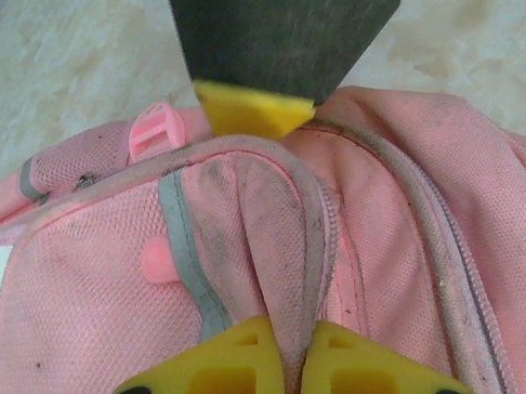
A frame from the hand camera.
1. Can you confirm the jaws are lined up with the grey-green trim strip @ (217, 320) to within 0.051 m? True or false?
True
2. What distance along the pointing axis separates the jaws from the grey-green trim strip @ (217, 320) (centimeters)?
2.1
